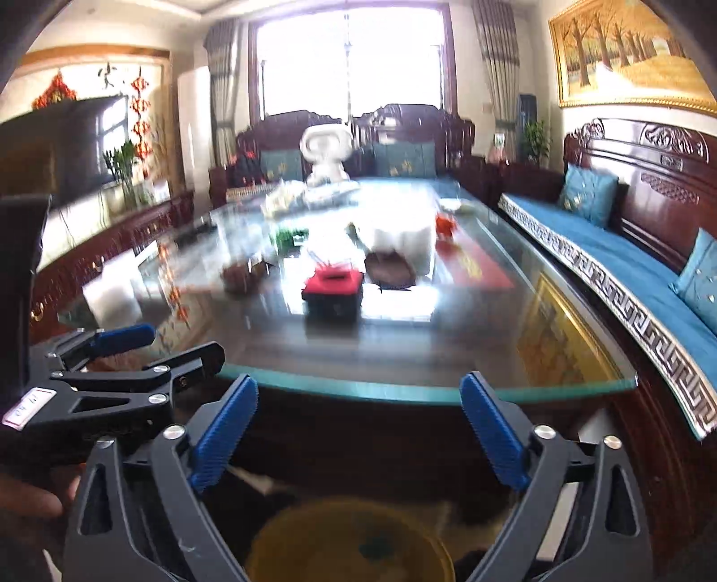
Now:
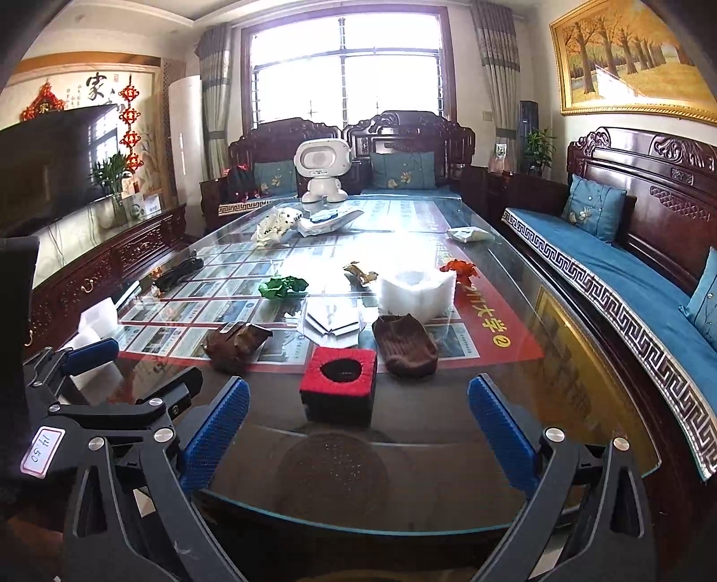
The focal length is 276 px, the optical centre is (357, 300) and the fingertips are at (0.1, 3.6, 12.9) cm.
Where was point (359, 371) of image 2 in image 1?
[349, 279]
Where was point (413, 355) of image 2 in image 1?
[396, 276]
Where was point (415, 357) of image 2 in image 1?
[398, 277]
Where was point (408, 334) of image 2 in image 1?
[391, 262]
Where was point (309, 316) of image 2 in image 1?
[312, 252]
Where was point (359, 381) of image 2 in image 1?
[349, 285]
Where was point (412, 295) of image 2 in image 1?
[396, 236]
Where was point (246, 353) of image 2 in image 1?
[256, 278]
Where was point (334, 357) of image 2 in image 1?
[330, 272]
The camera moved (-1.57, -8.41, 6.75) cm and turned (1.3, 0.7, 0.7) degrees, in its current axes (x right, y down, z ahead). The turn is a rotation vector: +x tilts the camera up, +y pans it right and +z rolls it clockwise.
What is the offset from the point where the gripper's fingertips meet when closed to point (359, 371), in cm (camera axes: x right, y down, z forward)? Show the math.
Same point in image 1: (349, 279)
Lens distortion: small
Corrected for the turn = (349, 279) rotated by (-1.3, -0.7, -0.7) degrees = (345, 285)
Shift in y = 285 − 371 = -86 px
Pixels from centre = 285 − 300 = -15 px
Depth = (focal length × move down − pixels from centre × move ahead) / shift = (276 × (-8.41) − (-15) × 6.75) / (-86) = (-2321.16 − (-101.25)) / (-86) = -2219.91 / (-86) = 25.8 cm
Right of the camera = (x − centre x) × depth / focal length = (359 − 357) × 25.8 / 276 = 0.2 cm
Down from the camera = (y − centre y) × depth / focal length = (371 − 300) × 25.8 / 276 = 6.6 cm
Offset = (right, down, depth) − fingertips = (0.2, 6.6, 25.8) − (0.1, 3.6, 12.9) = (0.1, 3.0, 12.9) cm
Is that point where the fingertips would close? no
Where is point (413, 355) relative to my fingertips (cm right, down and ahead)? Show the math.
Same point in image 1: (396, 276)
Lens distortion: small
Corrected for the turn = (396, 276) rotated by (-1.3, -0.7, -0.7) degrees = (392, 282)
Shift in y = 282 − 355 = -73 px
Pixels from centre = 282 − 300 = -18 px
Depth = (focal length × move down − pixels from centre × move ahead) / shift = (276 × (-8.41) − (-18) × 6.75) / (-73) = (-2321.16 − (-121.5)) / (-73) = -2199.66 / (-73) = 30.1 cm
Right of the camera ≈ 6.3 cm
Down from the camera ≈ 6.2 cm
Offset = (right, down, depth) − fingertips = (6.3, 6.2, 30.1) − (0.1, 3.6, 12.9) = (6.2, 2.6, 17.2) cm
Is that point where the fingertips would close? no
